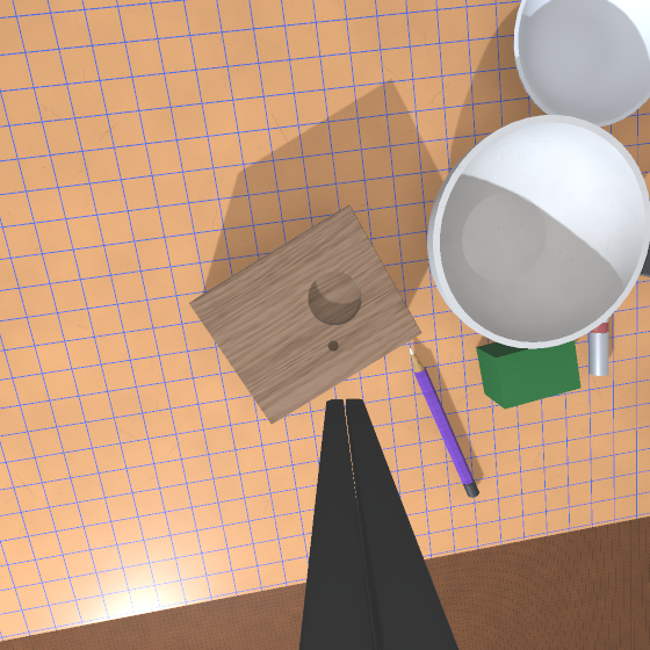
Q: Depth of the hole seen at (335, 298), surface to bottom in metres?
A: 0.008
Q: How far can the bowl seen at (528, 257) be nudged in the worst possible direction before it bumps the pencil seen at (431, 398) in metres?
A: 0.050
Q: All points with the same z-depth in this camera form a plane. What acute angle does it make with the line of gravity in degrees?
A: 78
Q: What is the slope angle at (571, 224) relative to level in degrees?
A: 38
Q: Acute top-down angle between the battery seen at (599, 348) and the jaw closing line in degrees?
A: 84
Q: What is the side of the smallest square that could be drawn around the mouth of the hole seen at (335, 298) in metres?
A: 0.037
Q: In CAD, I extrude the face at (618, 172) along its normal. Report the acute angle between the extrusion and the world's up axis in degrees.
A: 82
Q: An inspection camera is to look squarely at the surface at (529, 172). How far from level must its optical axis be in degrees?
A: 52
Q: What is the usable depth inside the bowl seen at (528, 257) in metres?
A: 0.055
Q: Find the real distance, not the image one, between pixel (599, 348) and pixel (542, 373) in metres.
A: 0.067
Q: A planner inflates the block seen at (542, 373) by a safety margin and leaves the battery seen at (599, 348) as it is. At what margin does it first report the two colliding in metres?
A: 0.029
